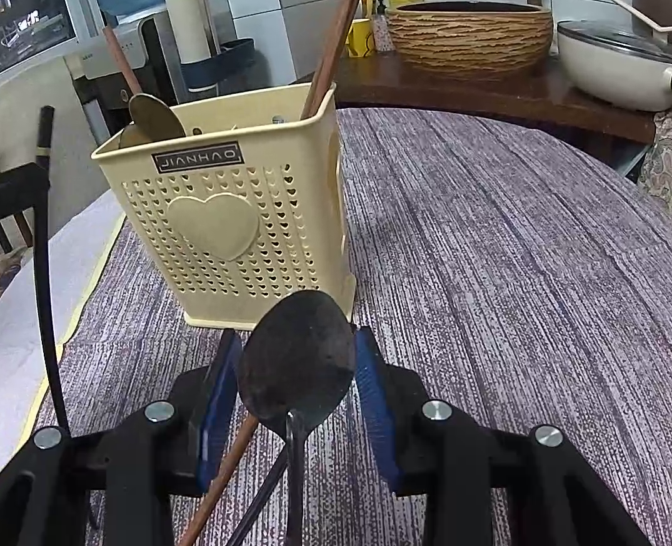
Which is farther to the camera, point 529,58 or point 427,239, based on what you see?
point 529,58

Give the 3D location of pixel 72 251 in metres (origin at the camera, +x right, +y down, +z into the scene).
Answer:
(-0.323, -0.021, 0.392)

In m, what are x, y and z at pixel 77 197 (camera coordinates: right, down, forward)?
(-0.707, -0.198, 0.870)

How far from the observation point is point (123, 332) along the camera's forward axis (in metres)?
0.29

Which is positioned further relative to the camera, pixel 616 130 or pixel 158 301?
pixel 616 130

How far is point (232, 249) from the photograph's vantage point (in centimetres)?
22.2

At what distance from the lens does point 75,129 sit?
808 millimetres

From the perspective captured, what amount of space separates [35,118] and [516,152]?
3.440 feet

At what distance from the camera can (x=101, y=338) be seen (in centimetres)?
28.4

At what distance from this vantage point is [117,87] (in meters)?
0.74

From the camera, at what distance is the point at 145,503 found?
0.05m

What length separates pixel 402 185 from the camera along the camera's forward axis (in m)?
0.40

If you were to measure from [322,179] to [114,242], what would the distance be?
1.045ft

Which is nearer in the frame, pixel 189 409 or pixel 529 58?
pixel 189 409

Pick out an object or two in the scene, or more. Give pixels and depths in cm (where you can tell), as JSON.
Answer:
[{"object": "black chopstick", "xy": [247, 523], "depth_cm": 17.0}, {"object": "cream perforated utensil holder", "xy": [228, 222], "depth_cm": 20.6}, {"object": "pan", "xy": [622, 59]}, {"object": "metal spoon", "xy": [297, 367], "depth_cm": 11.6}, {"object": "brown chopstick", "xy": [222, 473]}]

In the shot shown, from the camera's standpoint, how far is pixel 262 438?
21.1 centimetres

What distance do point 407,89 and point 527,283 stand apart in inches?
20.73

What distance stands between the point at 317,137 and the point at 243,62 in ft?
2.44
